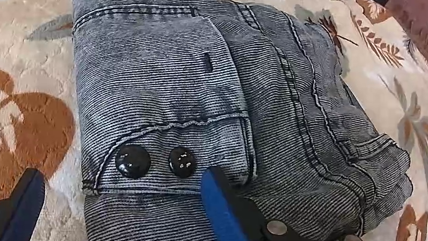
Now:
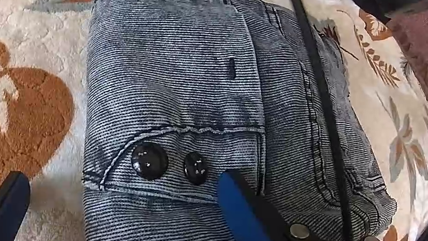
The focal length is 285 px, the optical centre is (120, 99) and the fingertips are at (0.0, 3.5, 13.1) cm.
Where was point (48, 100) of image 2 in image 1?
[51, 120]
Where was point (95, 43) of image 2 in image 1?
[78, 68]
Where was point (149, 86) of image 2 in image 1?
[127, 93]
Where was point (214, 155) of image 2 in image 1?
[201, 146]
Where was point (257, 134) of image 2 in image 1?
[241, 118]
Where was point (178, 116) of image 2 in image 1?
[160, 115]
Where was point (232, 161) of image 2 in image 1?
[219, 148]
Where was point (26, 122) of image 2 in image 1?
[31, 141]
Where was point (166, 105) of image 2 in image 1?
[145, 107]
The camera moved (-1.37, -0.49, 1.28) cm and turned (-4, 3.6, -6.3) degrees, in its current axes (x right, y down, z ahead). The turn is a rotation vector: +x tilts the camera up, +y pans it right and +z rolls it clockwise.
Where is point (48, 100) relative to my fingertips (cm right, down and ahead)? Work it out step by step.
Same point in image 1: (51, 120)
Lens distortion: small
With the camera's turn undone = (51, 120) rotated by (4, -3.6, 6.3) degrees = (31, 91)
Shift in x = 31 − 48 = -17 px
Pixels from centre = 31 − 120 = -89 px
Depth = (focal length × move right − pixels from centre × move ahead) / shift = (285 × (-1.37) − (-89) × 1.28) / (-17) = (-390.45 − (-113.92)) / (-17) = -276.53 / (-17) = 16.3 cm
Right of the camera = (x − centre x) × depth / focal length = (48 − 120) × 16.3 / 285 = -4.1 cm
Down from the camera = (y − centre y) × depth / focal length = (100 − 99) × 16.3 / 285 = 0.1 cm
From the fingertips = (right, down, depth) − fingertips = (-4.1, 0.1, 16.3) − (0.0, 3.5, 13.1) = (-4.1, -3.4, 3.2) cm
Between the fingers? no
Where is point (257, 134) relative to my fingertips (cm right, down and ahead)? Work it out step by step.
Same point in image 1: (241, 118)
Lens distortion: too large to triangulate
Estimated depth ≈ 11.9 cm
Right of the camera ≈ 6.3 cm
Down from the camera ≈ 1.6 cm
From the fingertips = (right, down, depth) − fingertips = (6.3, 1.6, 11.9) − (0.0, 3.5, 13.1) = (6.3, -1.9, -1.2) cm
Between the fingers? no
